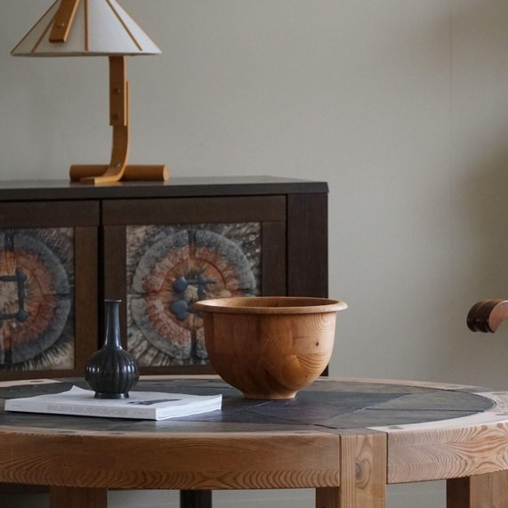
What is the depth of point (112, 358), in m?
4.840
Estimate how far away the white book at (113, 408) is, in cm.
470.3
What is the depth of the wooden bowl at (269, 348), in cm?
486.2
